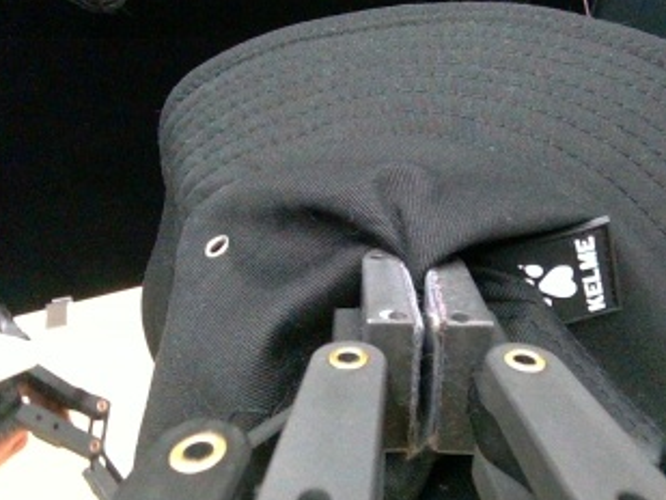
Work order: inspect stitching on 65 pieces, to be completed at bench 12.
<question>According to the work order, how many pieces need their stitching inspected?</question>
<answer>65 pieces</answer>
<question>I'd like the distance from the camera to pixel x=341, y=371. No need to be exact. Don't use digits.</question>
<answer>Seven centimetres.</answer>
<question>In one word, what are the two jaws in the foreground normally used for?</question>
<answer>Gripping</answer>
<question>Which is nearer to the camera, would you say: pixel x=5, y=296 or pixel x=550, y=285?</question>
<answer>Pixel x=550, y=285.</answer>
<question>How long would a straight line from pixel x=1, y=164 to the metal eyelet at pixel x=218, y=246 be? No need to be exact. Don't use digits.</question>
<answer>One hundred eleven centimetres.</answer>
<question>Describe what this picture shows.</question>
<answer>A robotic gripper pinches a black bucket hat with a KELME label, with part of another mechanical arm visible over a white surface at the left.</answer>
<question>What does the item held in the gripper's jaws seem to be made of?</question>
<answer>Woven fabric</answer>
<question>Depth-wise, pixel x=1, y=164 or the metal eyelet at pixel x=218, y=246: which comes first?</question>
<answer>The metal eyelet at pixel x=218, y=246.</answer>
